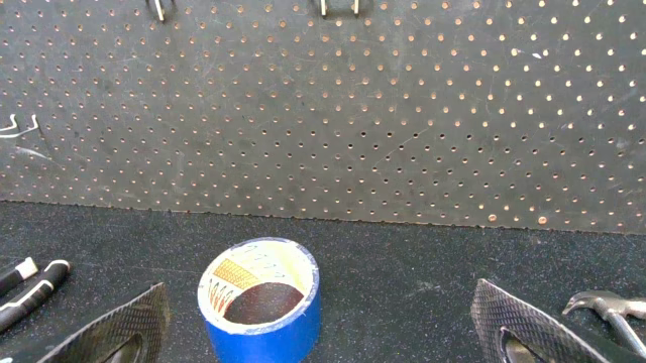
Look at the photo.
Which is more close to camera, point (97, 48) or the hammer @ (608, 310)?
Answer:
the hammer @ (608, 310)
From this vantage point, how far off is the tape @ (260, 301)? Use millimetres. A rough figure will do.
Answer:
approx. 284 millimetres
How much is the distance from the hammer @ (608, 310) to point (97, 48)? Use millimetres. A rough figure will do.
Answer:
approx. 513 millimetres
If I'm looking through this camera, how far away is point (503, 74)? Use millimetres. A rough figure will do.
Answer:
approx. 294 millimetres
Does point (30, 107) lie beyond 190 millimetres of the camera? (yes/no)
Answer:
yes
